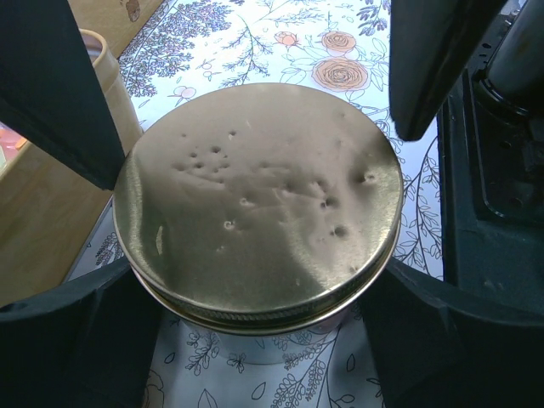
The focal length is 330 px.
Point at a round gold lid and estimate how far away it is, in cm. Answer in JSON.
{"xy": [257, 199], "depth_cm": 8.8}
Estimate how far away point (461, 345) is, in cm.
6.8
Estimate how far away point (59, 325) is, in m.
0.068
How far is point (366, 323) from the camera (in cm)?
13.0
